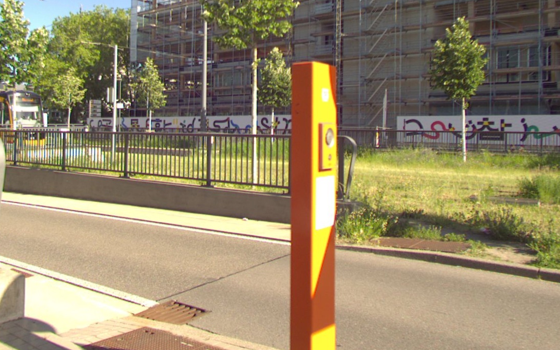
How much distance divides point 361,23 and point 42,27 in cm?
3605

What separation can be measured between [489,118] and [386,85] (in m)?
10.0

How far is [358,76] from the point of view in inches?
1877

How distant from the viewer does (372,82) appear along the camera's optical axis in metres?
46.8

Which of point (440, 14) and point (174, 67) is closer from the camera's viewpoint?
point (440, 14)

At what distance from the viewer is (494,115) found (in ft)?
136

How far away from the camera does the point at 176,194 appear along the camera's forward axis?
32.5 ft

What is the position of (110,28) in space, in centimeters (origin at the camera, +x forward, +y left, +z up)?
(6943, 2443, 2045)

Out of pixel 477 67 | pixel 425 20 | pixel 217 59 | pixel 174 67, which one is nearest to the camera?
pixel 477 67

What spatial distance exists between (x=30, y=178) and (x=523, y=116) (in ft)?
113

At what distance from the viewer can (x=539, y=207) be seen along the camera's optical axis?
1070 centimetres

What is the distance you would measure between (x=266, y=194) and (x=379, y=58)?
131 ft

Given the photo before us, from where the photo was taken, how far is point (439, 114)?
144 ft

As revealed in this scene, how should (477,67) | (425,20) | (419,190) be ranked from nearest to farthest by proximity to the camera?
(419,190), (477,67), (425,20)

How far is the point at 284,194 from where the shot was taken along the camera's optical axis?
10359 mm

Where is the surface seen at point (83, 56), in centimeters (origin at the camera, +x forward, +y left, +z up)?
(6203, 2526, 1472)

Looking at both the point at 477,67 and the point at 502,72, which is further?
the point at 502,72

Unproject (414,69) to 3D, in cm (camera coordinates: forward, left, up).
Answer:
(4499, -1133, 885)

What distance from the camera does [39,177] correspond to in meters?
12.6

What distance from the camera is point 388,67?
46.2m

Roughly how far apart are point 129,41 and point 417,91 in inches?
1749

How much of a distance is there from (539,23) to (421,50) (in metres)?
10.6
